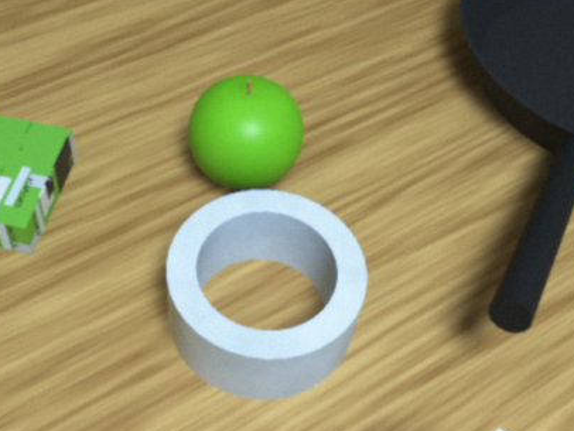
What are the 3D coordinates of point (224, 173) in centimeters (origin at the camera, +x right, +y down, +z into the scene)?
(-3.8, -2.6, 48.6)

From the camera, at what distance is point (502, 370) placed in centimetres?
46.1

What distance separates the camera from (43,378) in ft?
1.41

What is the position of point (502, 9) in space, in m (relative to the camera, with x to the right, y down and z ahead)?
(0.172, -0.165, 0.649)

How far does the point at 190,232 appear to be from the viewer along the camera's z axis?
1.441 ft

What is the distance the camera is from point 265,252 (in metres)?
0.48

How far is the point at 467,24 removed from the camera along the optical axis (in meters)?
0.58

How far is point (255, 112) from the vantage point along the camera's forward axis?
474 mm

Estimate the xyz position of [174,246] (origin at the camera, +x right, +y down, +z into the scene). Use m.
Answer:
(-0.061, 0.017, 0.432)

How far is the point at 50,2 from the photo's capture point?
61.7cm

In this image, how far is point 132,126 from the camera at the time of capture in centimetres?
54.7

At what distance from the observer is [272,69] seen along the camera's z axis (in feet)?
1.95
